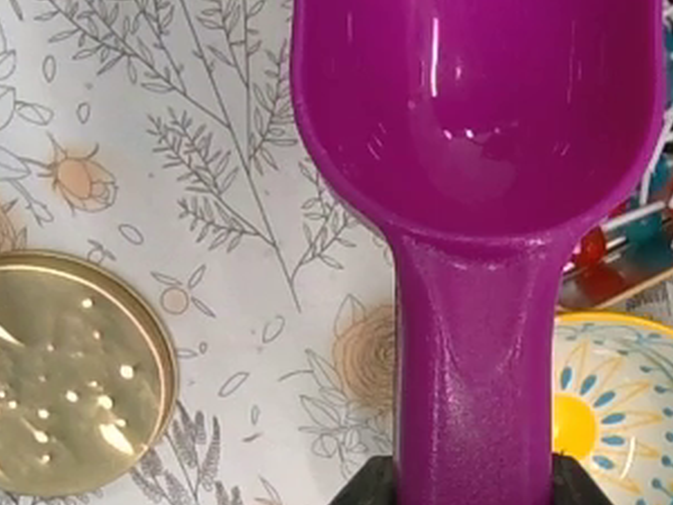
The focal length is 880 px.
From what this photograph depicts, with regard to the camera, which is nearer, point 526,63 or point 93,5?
point 526,63

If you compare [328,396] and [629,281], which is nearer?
[629,281]

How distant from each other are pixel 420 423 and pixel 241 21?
0.198 m

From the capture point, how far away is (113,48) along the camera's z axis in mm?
292

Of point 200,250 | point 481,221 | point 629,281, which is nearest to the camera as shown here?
point 481,221

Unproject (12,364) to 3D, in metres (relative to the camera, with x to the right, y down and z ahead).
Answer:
(-0.104, 0.037, 0.303)

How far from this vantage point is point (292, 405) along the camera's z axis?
12.45 inches

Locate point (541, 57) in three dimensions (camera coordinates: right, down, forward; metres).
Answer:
(0.036, -0.034, 0.156)

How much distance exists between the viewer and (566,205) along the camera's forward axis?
13.1cm

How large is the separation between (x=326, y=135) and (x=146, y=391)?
0.612ft

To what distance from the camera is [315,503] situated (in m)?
0.325

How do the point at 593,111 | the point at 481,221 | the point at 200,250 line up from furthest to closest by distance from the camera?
the point at 200,250 > the point at 593,111 > the point at 481,221

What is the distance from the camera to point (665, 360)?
0.897 ft

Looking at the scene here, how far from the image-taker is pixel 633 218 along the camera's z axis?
28.3cm

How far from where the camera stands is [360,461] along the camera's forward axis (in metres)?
0.320

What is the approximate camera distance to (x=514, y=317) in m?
0.120

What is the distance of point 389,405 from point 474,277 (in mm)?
201

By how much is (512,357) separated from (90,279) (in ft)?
0.684

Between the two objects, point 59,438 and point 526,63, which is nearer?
point 526,63

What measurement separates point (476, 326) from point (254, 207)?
0.189 m

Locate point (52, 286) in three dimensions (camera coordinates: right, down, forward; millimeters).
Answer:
(-88, 12, 297)

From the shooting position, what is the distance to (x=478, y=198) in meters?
0.139

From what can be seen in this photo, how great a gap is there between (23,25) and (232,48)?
0.200ft
